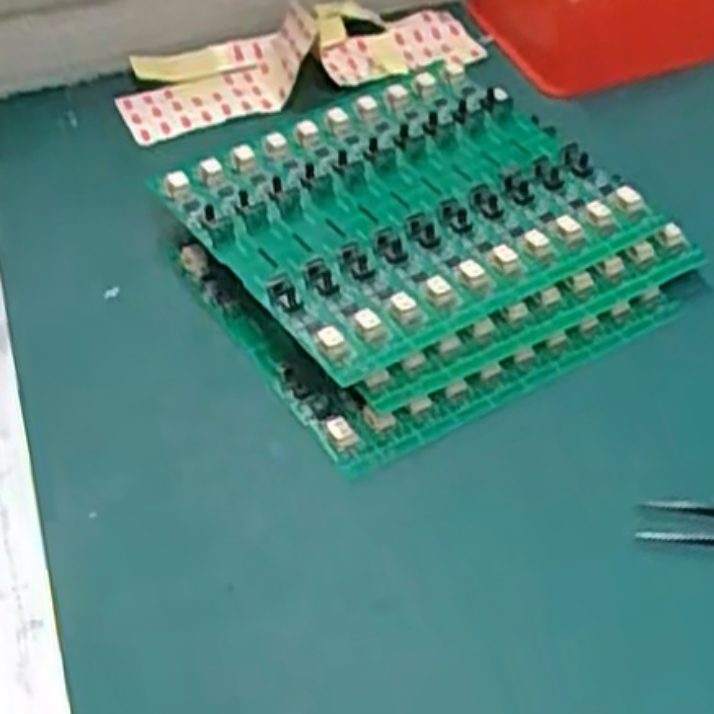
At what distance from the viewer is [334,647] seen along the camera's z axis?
0.326 m

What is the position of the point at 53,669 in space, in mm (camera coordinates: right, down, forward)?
(-84, 86, 325)

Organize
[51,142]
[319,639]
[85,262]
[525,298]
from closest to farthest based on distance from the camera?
[319,639] → [525,298] → [85,262] → [51,142]

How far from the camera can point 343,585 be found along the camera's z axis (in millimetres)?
341

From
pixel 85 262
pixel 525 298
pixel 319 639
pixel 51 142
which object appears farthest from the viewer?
pixel 51 142

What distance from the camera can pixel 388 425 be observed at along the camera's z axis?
0.383m

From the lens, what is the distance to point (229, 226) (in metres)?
0.429

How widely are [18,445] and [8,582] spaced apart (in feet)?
0.188

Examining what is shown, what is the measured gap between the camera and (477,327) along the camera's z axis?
1.303 ft

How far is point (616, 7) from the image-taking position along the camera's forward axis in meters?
0.522

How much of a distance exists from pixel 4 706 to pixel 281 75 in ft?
1.017

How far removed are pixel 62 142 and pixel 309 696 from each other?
28.9 centimetres

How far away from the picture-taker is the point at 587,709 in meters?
0.309

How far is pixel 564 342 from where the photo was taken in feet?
1.347

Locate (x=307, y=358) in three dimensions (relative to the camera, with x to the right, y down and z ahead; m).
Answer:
(-0.016, 0.001, 0.392)

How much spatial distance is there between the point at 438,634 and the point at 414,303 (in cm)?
11.6

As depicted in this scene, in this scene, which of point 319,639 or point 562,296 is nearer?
point 319,639

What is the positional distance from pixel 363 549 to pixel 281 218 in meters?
0.140

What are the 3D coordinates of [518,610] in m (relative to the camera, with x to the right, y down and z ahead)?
(0.046, 0.071, 0.330)

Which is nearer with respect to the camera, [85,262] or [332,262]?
[332,262]

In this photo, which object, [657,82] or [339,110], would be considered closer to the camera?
[339,110]

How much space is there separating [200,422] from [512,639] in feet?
0.440

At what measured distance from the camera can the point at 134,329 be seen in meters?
0.436
